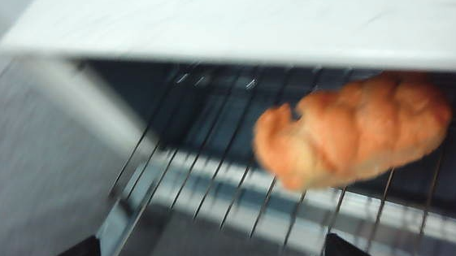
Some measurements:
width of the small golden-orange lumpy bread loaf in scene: 0.05 m
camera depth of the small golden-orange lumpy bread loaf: 0.20 m
